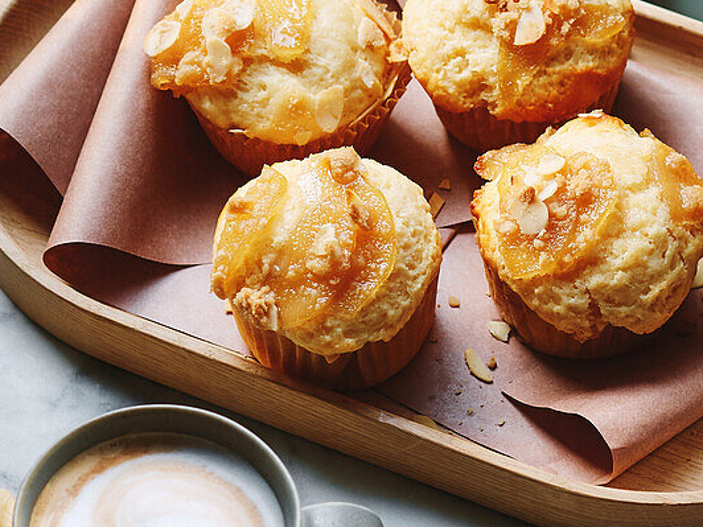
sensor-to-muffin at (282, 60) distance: 31.1in
